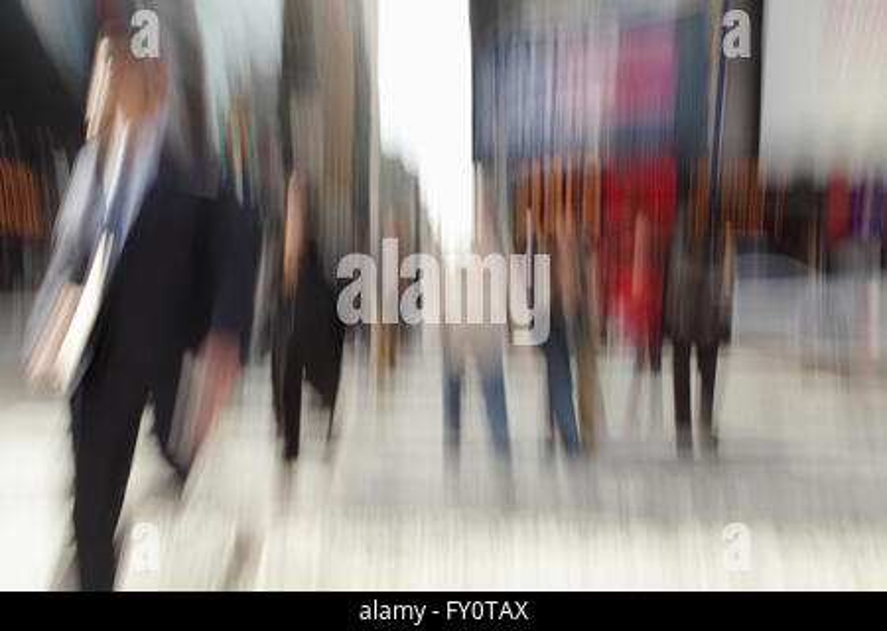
Q1. Give me the longest visible dimension of the blurred pedestrian at pixel (138, 288). Round it.
A1. Approximately 1.6m.

Q2. How broad is the blurred pedestrian at pixel (138, 288)? Round it.
A2. The blurred pedestrian at pixel (138, 288): about 0.6m.

Q3. The dark suit jacket at pixel (178, 279) — depth? Round it.
A3. The camera is 3.5m from the dark suit jacket at pixel (178, 279).

Q4. the dark suit jacket at pixel (178, 279) how wide
Round it.
A4. Approximately 0.4m.

